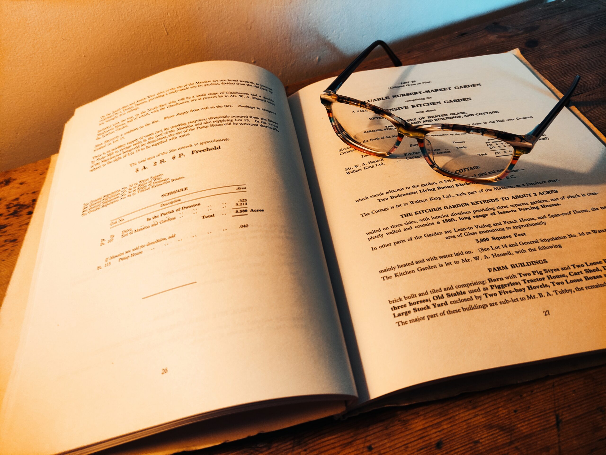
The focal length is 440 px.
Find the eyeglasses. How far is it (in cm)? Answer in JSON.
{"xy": [431, 139], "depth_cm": 27.6}
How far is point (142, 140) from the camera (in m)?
0.274
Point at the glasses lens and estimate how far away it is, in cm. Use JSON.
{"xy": [468, 154], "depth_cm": 26.7}
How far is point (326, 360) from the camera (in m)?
0.204
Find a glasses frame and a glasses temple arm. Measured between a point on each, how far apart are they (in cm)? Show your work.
Glasses frame: pixel (423, 129), depth ≈ 26.0 cm
Glasses temple arm: pixel (359, 60), depth ≈ 31.6 cm
Offset in the image plane ≈ 6.9 cm
Depth offset = 31.6 − 26.0 = 5.6 cm
Total distance = √(offset in the image plane² + depth offset²) = √(6.9² + 5.6²) = 8.9 cm
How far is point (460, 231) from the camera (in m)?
0.236
